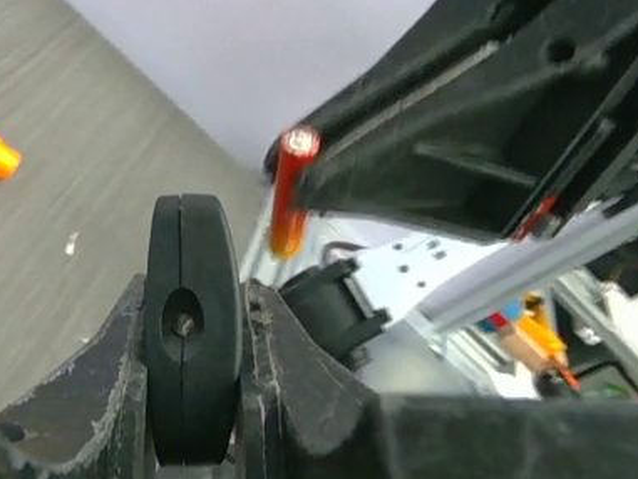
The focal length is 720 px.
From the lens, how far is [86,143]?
2.185 feet

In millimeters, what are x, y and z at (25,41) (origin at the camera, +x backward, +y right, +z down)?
(-677, -291, -197)

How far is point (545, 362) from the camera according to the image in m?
1.127

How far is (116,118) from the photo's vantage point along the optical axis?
2.368 ft

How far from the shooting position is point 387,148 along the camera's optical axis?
0.200m

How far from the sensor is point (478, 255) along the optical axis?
0.589 meters

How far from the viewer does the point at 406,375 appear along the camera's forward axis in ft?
2.862

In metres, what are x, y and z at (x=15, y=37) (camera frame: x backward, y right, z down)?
(-0.670, -0.298, -0.199)

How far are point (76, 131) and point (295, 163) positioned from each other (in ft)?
1.744

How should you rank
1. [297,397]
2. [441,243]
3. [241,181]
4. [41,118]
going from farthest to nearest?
[241,181] → [41,118] → [441,243] → [297,397]

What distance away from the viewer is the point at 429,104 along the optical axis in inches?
7.97

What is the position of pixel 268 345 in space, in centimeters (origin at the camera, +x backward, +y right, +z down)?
(-10.2, -0.7, 1.5)

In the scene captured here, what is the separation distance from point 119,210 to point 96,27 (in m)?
0.256

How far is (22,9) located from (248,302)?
0.694 metres

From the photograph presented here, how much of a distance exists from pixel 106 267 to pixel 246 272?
0.606 feet

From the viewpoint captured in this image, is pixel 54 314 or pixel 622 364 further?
pixel 622 364

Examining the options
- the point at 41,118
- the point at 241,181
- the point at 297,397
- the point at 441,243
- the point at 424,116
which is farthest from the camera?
the point at 241,181

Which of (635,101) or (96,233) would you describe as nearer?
(635,101)

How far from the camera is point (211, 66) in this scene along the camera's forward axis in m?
0.829

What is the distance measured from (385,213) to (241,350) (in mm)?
122

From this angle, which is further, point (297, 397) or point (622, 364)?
point (622, 364)

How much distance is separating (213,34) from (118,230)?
0.288 metres

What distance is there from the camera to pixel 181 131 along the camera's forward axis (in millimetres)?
800
